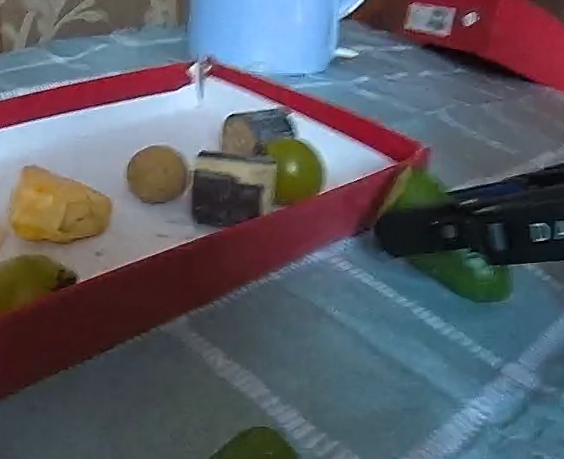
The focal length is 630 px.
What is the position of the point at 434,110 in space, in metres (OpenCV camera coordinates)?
(0.141, -0.111, 0.564)

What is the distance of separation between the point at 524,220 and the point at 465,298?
8.0 centimetres

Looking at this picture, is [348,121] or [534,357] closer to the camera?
[534,357]

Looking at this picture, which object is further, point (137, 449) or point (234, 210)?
point (234, 210)

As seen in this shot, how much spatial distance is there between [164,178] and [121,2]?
0.597 metres

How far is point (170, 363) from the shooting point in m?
0.210

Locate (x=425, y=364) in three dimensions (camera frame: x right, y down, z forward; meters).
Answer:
(0.055, 0.049, 0.229)

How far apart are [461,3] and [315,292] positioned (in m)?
0.663

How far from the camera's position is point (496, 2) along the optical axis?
2.415 feet

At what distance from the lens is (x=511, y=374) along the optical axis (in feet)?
0.762

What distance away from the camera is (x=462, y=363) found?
234mm

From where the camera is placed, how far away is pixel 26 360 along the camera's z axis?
0.596 feet

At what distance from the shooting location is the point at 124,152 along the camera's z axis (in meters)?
0.362

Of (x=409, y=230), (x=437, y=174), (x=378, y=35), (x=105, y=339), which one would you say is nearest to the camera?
(x=105, y=339)

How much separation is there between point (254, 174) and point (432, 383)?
4.80 inches

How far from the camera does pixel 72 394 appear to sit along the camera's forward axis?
0.189 metres

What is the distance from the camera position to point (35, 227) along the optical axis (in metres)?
0.249

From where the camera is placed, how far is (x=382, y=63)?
0.726m

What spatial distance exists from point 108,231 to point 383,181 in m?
0.133

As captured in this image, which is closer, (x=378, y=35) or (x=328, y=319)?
(x=328, y=319)

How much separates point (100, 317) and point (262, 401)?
0.195 feet

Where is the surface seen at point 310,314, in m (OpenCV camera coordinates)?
(0.011, 0.033, 0.249)

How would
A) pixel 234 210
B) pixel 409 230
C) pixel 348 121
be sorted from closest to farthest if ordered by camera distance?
pixel 409 230 < pixel 234 210 < pixel 348 121
